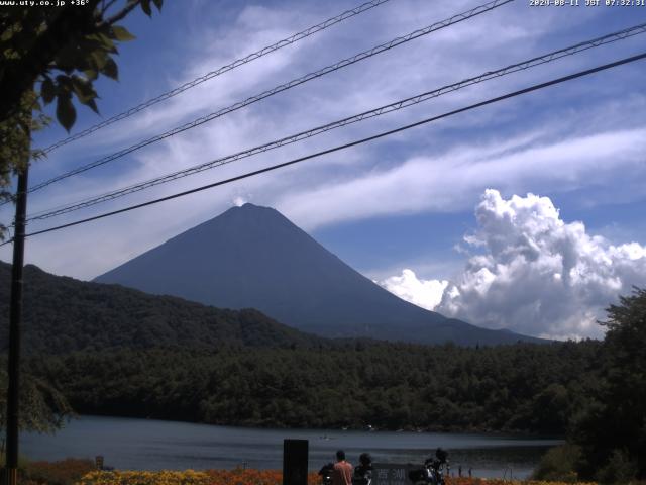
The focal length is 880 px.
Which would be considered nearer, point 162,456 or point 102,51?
point 102,51

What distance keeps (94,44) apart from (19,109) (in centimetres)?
179

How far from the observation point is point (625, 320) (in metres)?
29.2

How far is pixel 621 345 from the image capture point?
29.0 m

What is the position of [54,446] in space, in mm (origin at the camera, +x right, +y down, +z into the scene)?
(-18354, 13878, 59875)

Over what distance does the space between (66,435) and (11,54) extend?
7128cm

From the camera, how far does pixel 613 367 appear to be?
29.5 meters

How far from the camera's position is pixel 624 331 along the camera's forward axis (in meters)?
29.0

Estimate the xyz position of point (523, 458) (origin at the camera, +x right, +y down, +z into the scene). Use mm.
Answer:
(11994, 12901, 52531)

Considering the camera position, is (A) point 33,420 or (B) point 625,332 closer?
(A) point 33,420

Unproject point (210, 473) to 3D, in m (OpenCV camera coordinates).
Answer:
(-2.55, 5.22, 19.84)

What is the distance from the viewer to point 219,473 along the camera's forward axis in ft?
65.0

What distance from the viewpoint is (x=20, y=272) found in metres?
16.5

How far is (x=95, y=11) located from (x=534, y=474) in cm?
2594

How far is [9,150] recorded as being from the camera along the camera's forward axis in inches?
293

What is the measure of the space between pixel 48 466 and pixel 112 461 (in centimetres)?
2236

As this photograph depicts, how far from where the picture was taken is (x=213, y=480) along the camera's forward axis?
1838 centimetres

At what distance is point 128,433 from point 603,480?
5680 cm

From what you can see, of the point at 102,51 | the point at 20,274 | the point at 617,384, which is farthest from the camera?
the point at 617,384

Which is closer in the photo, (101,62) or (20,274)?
(101,62)

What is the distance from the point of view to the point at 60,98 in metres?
4.08

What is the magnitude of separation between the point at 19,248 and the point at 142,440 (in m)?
51.5

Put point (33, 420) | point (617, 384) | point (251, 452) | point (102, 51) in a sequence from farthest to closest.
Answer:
point (251, 452), point (617, 384), point (33, 420), point (102, 51)
